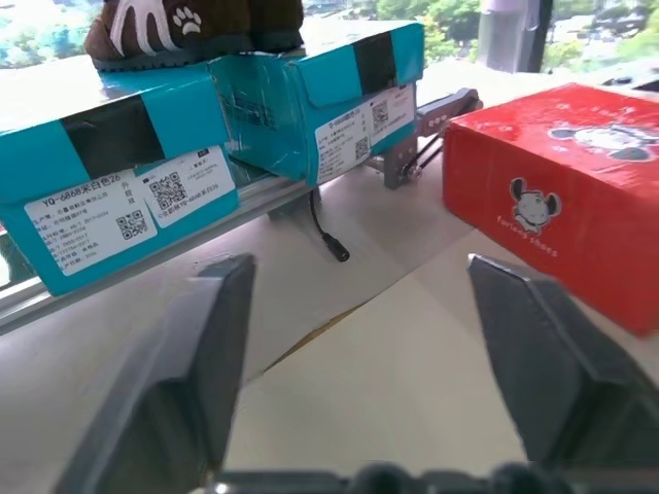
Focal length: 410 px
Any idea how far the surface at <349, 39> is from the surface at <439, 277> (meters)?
The distance is about 0.173 meters.

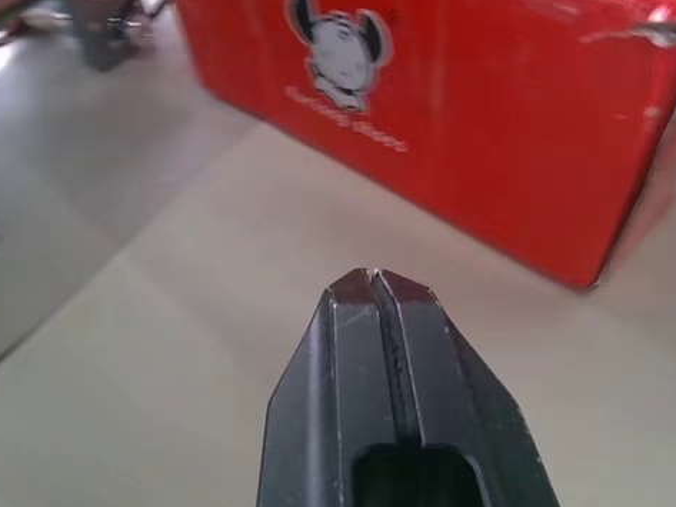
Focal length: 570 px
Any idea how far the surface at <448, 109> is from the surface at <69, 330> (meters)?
The distance is about 0.134 meters.

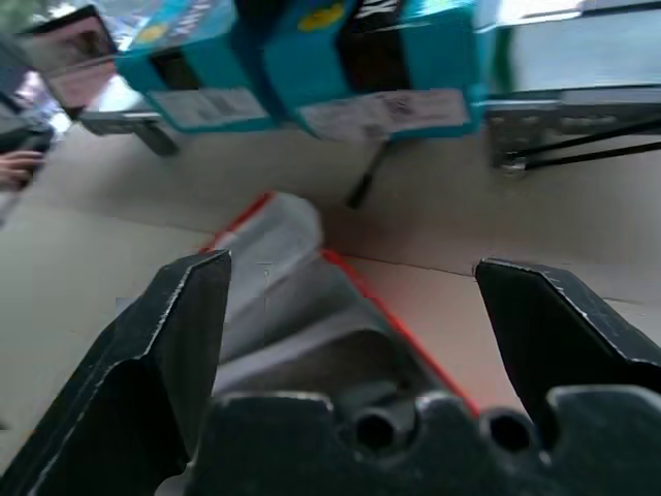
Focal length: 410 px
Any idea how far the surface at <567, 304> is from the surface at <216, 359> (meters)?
The distance is about 0.066 meters.

